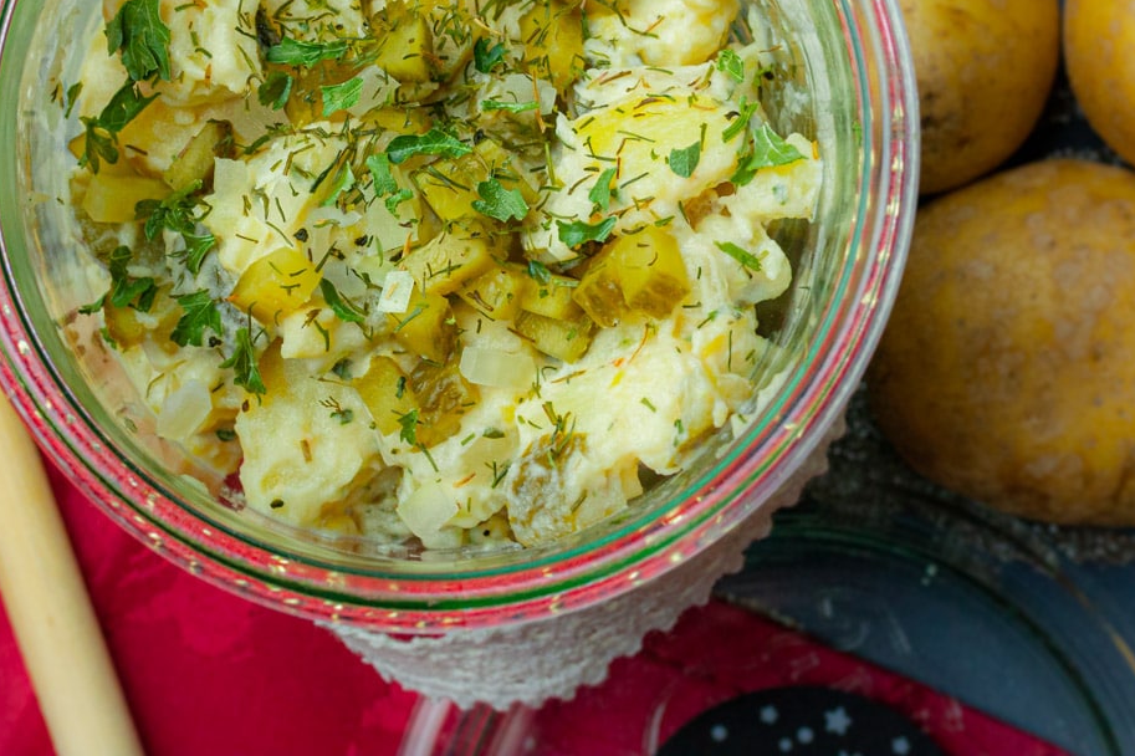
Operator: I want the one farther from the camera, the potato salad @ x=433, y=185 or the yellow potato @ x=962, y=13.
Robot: yellow potato
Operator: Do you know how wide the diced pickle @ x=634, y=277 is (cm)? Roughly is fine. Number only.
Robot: 1
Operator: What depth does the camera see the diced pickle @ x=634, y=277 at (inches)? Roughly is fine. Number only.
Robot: 11
